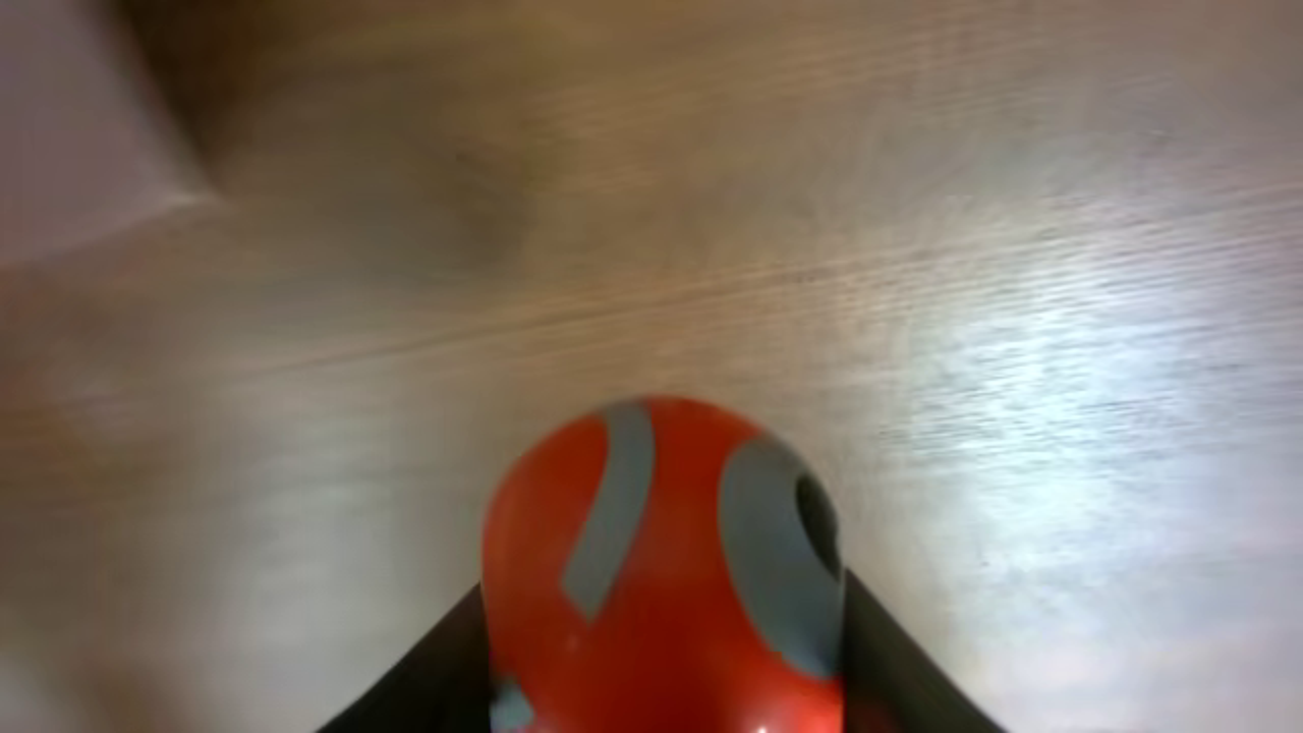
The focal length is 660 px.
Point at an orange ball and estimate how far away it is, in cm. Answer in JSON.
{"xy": [662, 562], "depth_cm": 6.8}
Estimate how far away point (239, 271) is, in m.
0.17
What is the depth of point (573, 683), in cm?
6.5
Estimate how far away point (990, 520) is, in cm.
20.2
